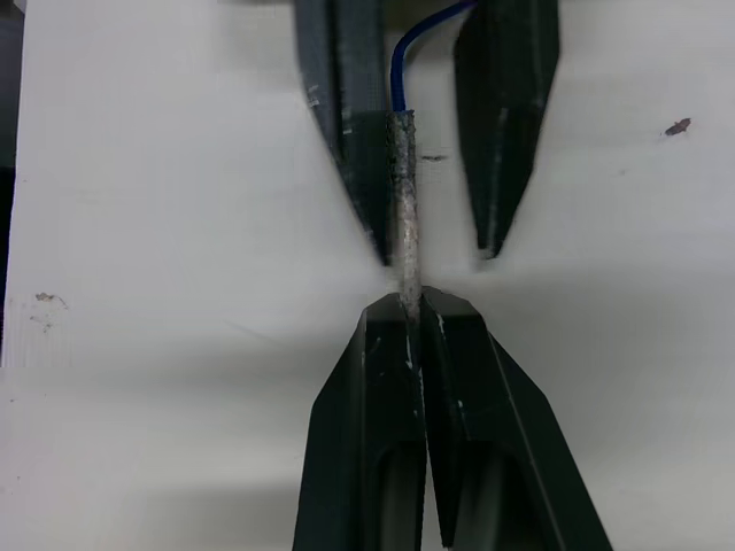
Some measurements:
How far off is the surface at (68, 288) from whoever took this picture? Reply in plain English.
The distance between the lens and the surface at (68, 288) is 103 mm.
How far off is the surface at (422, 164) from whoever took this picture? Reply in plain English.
The distance between the lens and the surface at (422, 164) is 101 mm.
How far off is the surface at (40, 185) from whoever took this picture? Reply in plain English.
The distance between the lens and the surface at (40, 185) is 108 mm.
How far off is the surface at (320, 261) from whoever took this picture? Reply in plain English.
The distance between the lens and the surface at (320, 261) is 101 mm.
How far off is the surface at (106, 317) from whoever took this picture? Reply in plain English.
The distance between the lens and the surface at (106, 317) is 102 mm.
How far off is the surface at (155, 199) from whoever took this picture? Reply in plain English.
The distance between the lens and the surface at (155, 199) is 107 mm.
